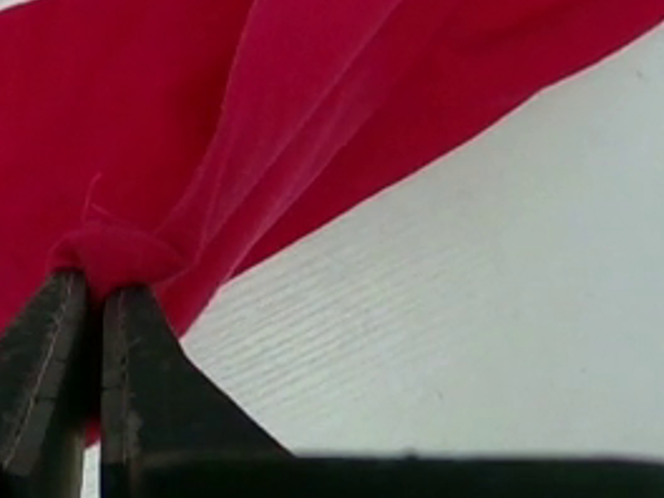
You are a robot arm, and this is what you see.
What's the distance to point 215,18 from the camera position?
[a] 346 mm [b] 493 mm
[a] 346 mm

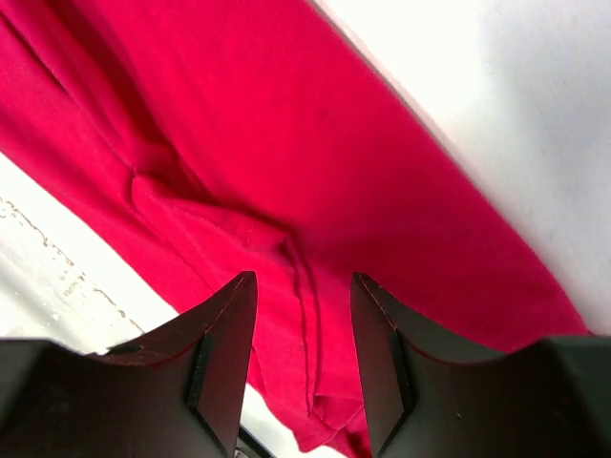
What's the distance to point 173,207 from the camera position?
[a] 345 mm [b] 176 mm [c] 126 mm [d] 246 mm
[b] 176 mm

